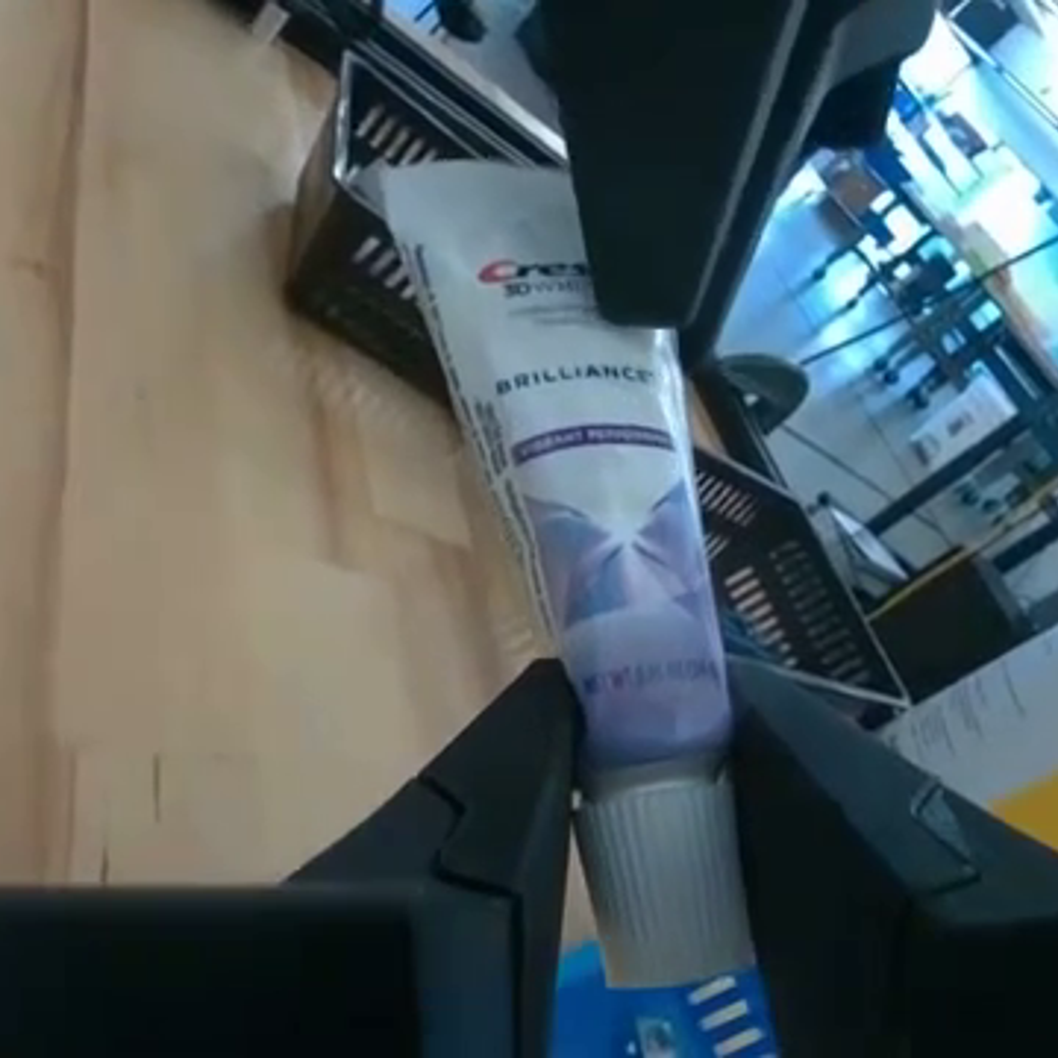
Any idea how far the white cap at column 656, row 836 is from the small white toothpaste tube at column 565, row 380, in inches? Answer: 1.9 inches
Please work out how wide the white cap is. Report lengths in inches. Answer: 0.6 inches
